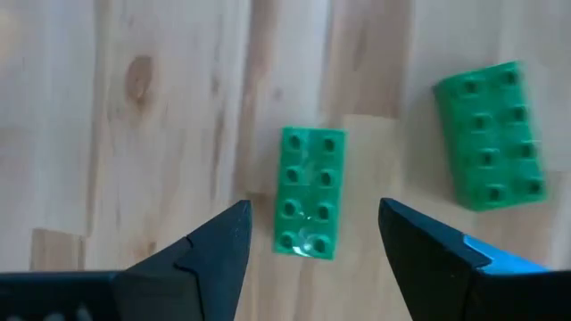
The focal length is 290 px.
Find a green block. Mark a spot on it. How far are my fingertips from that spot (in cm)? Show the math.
Where the fingertips would meet: at (319, 210), depth ≈ 10.9 cm
Green block: at (309, 204), depth ≈ 14.0 cm
Forward = object depth - fingertip depth = 14.0 - 10.9 = 3.1 cm
Right of the fingertips ≈ -0.2 cm
Down from the fingertips ≈ 0.2 cm
Total distance = √(forward² + right² + down²) = √(3.1² + (-0.2)² + 0.2²) = 3.1 cm
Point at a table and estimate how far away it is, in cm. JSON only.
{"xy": [161, 134], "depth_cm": 17.3}
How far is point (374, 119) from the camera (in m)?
0.155
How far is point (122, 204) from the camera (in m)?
0.178
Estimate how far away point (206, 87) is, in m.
0.168
